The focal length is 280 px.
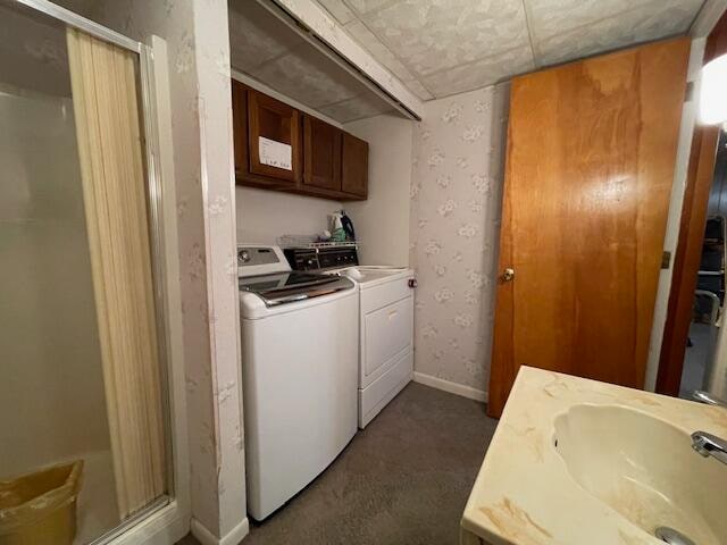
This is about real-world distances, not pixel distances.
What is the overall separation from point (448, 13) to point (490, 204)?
3.55 ft

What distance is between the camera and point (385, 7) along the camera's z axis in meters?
1.21

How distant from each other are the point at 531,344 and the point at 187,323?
179 cm

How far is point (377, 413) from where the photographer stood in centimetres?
190

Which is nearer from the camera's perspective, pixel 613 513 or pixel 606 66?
pixel 613 513

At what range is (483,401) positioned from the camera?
2061mm

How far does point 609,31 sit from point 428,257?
4.87 feet

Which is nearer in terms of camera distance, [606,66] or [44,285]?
[44,285]

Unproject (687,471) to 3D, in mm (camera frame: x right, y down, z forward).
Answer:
(738, 454, 646)

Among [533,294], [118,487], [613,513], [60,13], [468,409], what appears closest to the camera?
[613,513]

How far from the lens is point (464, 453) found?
5.22ft

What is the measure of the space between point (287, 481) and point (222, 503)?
0.28 meters

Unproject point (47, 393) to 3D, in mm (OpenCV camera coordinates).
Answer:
(-1332, 509, 1196)

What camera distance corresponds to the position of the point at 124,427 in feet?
3.36

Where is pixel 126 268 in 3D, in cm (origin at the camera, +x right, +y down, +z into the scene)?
(-84, -1, 101)

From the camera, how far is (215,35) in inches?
36.7

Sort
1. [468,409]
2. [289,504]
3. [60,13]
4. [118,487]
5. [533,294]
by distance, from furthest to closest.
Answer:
[468,409] → [533,294] → [289,504] → [118,487] → [60,13]

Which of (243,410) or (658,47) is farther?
(658,47)

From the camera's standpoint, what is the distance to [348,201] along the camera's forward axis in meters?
2.48

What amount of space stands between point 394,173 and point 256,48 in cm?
120

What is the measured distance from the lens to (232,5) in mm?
1167

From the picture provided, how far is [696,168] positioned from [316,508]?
232 centimetres

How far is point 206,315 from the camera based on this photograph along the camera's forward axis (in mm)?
978
